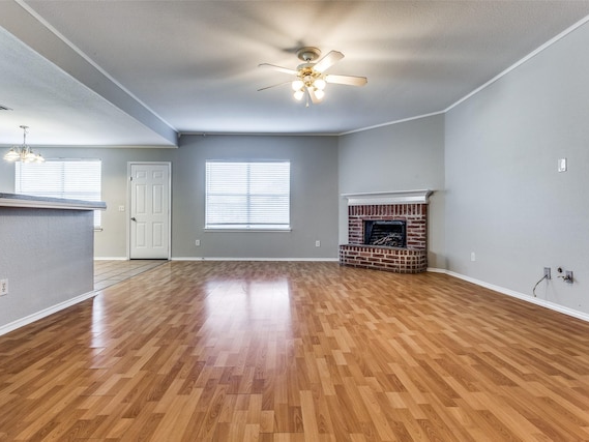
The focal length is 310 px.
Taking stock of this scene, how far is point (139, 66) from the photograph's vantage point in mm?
3438

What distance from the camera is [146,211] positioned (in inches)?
248

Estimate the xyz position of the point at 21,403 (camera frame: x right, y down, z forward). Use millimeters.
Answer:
(-1313, 875, 1464)

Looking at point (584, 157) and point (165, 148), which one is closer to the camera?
point (584, 157)

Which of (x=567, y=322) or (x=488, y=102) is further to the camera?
(x=488, y=102)

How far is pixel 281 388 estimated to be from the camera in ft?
5.30

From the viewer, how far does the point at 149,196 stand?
6302mm

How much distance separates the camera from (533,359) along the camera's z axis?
198 cm

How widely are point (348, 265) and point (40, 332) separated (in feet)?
14.7

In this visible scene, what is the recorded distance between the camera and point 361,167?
600 cm

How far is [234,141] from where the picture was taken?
6.33 metres

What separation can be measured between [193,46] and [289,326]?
278cm

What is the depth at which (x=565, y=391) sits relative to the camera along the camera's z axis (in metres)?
1.62

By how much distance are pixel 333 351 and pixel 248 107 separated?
3823 mm

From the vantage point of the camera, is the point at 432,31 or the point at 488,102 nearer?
the point at 432,31

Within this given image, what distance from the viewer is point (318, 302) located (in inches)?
128

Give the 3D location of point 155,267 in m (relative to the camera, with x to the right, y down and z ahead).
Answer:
(-2.46, 0.82, 5.44)

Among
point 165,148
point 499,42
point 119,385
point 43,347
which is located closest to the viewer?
point 119,385

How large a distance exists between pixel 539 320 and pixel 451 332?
98 cm

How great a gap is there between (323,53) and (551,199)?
2695mm

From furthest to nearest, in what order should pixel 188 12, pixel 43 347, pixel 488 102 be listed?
pixel 488 102
pixel 188 12
pixel 43 347

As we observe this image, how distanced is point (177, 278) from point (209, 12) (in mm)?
3357

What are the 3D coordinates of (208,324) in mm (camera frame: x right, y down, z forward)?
(-722, 866, 2588)
